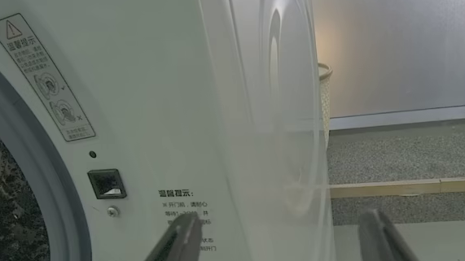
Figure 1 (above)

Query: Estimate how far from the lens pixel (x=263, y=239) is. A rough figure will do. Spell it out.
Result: two hundred eighty-three millimetres
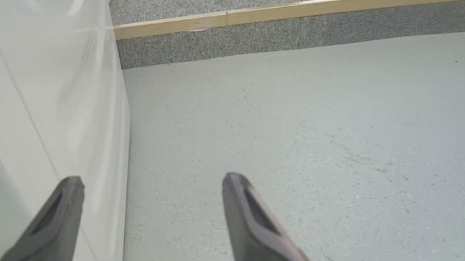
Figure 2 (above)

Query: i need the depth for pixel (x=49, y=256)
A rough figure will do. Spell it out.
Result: seventy-one millimetres
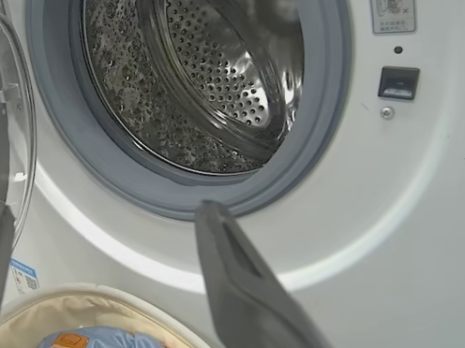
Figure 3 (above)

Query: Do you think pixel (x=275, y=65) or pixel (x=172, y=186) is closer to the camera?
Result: pixel (x=172, y=186)
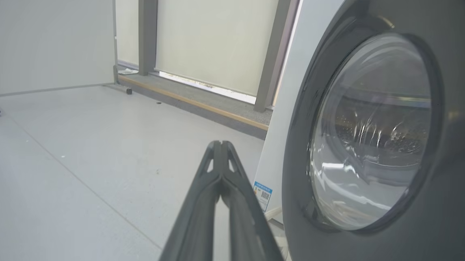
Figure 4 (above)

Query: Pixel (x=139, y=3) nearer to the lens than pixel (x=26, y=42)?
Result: no
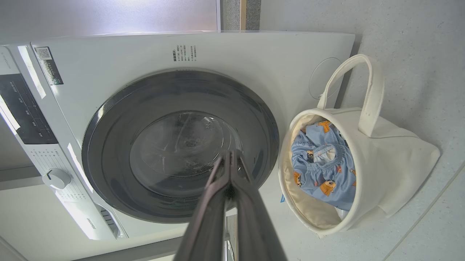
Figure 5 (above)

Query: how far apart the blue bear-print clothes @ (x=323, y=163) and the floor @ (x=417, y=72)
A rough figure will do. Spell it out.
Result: two hundred seventy-one millimetres
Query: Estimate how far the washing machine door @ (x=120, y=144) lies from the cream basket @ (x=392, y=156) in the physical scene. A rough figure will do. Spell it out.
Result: five hundred fifty-six millimetres
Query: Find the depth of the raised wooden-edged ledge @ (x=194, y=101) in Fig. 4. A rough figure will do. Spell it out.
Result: one thousand six hundred six millimetres
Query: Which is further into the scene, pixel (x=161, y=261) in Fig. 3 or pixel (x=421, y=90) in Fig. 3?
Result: pixel (x=161, y=261) in Fig. 3
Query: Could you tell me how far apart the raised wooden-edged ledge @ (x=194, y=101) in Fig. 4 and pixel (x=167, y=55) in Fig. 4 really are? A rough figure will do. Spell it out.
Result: seven hundred seven millimetres
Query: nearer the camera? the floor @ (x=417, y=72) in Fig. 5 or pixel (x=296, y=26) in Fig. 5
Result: the floor @ (x=417, y=72) in Fig. 5
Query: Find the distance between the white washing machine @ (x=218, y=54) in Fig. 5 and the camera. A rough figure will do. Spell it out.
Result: three hundred eighty-nine millimetres
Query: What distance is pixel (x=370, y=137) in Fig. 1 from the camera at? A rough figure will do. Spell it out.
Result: one thousand one hundred fifty-six millimetres
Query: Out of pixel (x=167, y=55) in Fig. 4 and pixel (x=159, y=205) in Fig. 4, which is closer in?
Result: pixel (x=159, y=205) in Fig. 4
